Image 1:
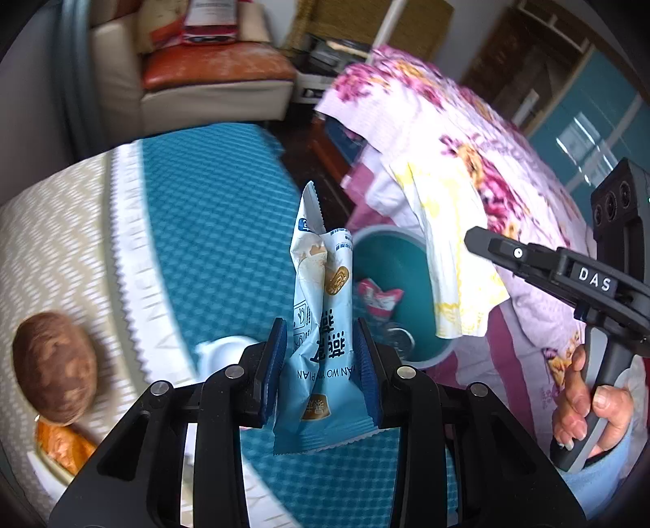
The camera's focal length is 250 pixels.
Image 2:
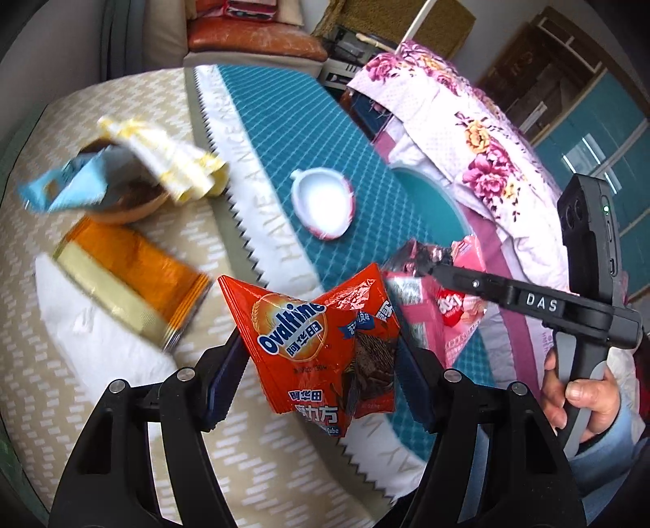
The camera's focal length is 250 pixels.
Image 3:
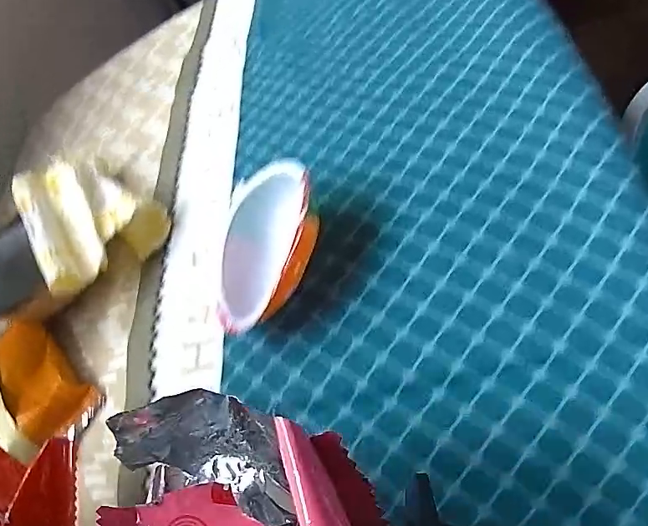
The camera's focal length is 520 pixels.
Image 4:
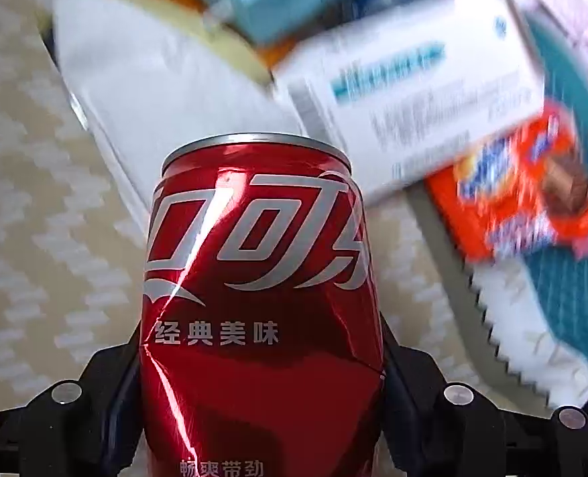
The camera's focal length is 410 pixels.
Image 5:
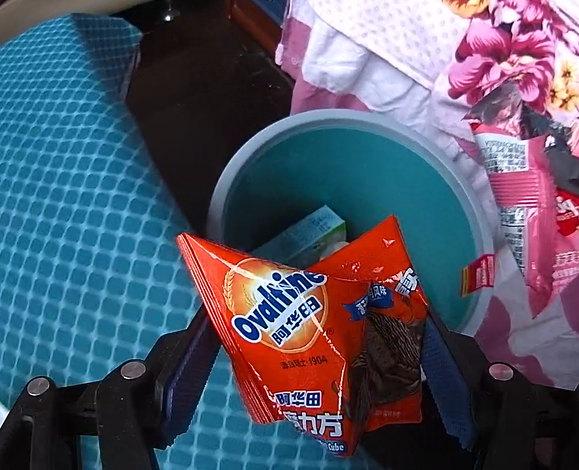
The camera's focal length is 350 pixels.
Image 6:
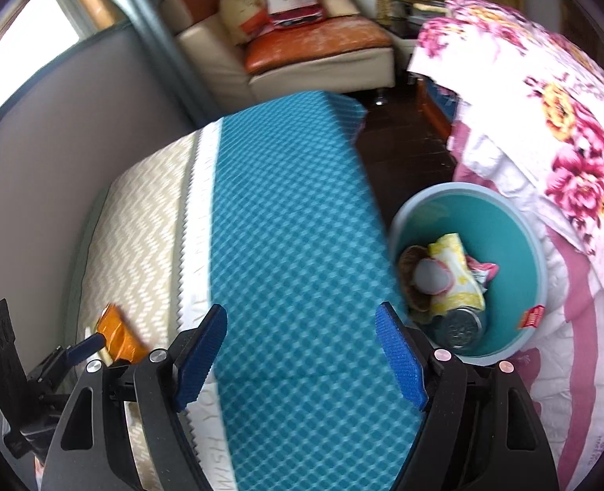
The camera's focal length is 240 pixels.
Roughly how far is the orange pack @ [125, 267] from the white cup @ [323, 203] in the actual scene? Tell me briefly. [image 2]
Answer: It's about 168 millimetres.
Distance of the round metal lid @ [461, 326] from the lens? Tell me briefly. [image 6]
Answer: It's about 255 millimetres away.
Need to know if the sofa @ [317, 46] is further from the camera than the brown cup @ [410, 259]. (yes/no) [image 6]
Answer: yes
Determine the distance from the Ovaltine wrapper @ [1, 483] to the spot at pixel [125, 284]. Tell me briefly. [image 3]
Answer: approx 141 millimetres
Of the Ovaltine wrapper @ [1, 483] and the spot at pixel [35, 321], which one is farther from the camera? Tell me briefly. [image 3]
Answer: The spot at pixel [35, 321] is the farther one.
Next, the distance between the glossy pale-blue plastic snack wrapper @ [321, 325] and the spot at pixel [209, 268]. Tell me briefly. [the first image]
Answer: About 167 millimetres apart.
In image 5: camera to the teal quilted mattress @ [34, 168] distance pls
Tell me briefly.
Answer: I'd say 180 millimetres.
